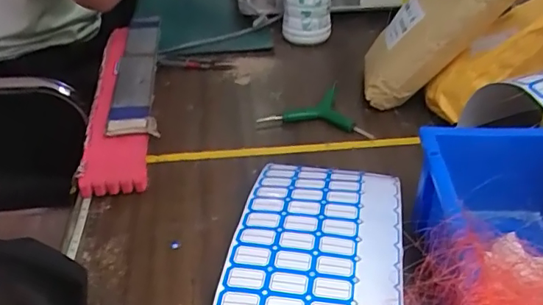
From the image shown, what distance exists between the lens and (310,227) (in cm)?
38.1

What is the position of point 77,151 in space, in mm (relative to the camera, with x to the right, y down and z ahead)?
(-302, 0, 807)

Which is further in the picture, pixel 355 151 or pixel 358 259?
pixel 355 151

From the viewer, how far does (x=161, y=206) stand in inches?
17.19

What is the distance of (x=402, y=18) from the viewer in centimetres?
57.4

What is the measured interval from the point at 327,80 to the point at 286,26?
0.119 meters

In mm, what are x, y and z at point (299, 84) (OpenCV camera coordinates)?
(37, -89, 681)

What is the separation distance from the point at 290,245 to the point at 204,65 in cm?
37.1

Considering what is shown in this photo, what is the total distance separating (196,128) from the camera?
548mm

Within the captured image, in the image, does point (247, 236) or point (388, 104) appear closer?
point (247, 236)

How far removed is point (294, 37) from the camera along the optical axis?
0.732m

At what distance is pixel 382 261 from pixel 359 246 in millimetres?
22

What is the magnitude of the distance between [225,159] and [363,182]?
0.144m

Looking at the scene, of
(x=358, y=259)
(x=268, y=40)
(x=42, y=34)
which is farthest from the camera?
(x=42, y=34)

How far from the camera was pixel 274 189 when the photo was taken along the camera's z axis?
0.426 m

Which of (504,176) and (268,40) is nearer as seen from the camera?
(504,176)

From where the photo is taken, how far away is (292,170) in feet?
1.529

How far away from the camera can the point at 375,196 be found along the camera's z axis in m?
0.414

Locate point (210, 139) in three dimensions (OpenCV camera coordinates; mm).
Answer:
(-63, -13, 528)

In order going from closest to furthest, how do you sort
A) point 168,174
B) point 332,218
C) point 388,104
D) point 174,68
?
point 332,218, point 168,174, point 388,104, point 174,68

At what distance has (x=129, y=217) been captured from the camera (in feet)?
1.407

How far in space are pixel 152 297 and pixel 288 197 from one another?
131 mm

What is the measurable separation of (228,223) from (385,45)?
29.8 cm
